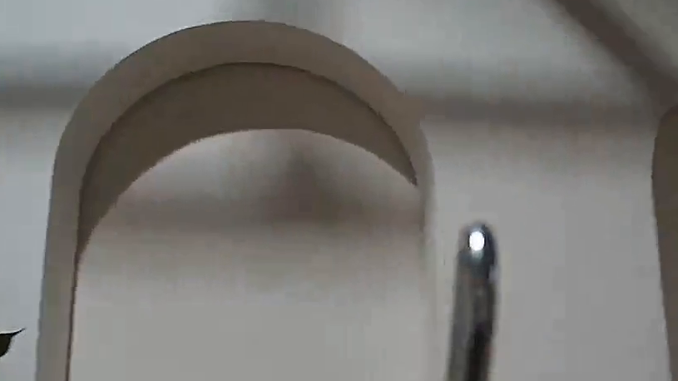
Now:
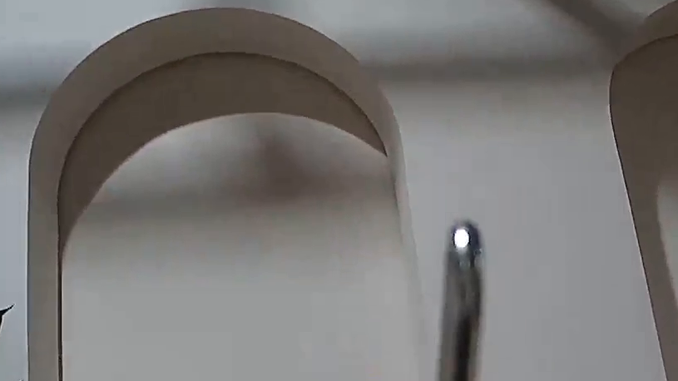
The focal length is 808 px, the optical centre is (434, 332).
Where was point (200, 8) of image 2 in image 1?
[244, 19]
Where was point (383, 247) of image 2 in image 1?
[406, 284]
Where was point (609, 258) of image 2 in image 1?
[633, 323]
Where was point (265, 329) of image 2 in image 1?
[278, 355]
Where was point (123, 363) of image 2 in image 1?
[131, 376]
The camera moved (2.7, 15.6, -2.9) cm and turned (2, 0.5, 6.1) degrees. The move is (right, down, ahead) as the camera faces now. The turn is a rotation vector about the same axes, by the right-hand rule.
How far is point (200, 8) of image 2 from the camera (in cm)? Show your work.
Same point in image 1: (244, 19)
Lens distortion: too large to triangulate
Depth ≈ 178.8 cm
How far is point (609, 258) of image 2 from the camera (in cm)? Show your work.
Same point in image 1: (633, 323)
Lens distortion: small
Without the rotation = (633, 323) rotated by (-2, -0.5, -6.1) degrees = (625, 330)
Disparity in y = 330 − 258 = 72 px
Pixels from centre = 330 − 332 = -2 px
Depth = (focal length × move down − pixels from centre × move ahead) ÷ disparity = (808 × 15.6 − (-2) × (-2.9)) ÷ 72 = (12604.8 − 5.8) ÷ 72 = 12599 ÷ 72 = 175.0 cm
